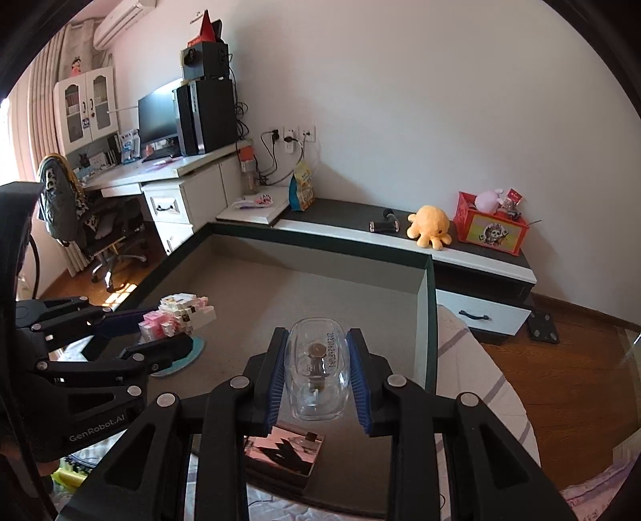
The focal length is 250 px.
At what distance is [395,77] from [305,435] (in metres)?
1.209

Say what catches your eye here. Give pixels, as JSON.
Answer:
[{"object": "clear glass bottle", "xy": [319, 371]}]

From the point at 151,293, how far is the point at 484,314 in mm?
1145

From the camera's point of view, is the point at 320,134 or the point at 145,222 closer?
the point at 320,134

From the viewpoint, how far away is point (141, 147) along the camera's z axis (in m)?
1.378

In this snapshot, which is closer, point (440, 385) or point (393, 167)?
point (440, 385)

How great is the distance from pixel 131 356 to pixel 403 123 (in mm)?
1183

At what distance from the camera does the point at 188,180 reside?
86.7 centimetres

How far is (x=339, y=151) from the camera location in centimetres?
108.6

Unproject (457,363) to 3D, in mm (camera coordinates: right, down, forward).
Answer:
(133, 83, 194)

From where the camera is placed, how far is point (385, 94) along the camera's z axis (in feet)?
2.770

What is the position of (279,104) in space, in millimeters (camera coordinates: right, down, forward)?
(-181, -850, 1013)

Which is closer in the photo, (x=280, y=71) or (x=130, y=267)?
(x=280, y=71)

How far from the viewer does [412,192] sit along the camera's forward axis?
1089mm

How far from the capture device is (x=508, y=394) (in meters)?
0.158

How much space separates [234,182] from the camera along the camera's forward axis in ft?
3.792

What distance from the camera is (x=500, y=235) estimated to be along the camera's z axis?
83.8 centimetres

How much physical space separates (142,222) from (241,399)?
187.1cm
